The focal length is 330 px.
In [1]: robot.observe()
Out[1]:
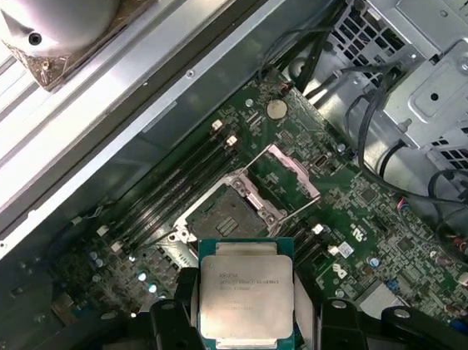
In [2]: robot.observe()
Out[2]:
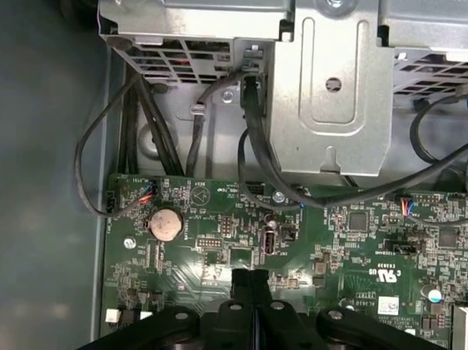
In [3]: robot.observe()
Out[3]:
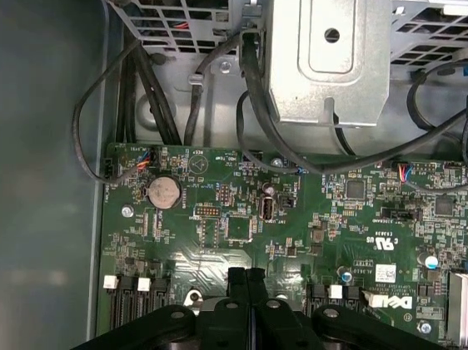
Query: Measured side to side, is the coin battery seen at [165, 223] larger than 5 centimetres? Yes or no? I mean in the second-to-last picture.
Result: no
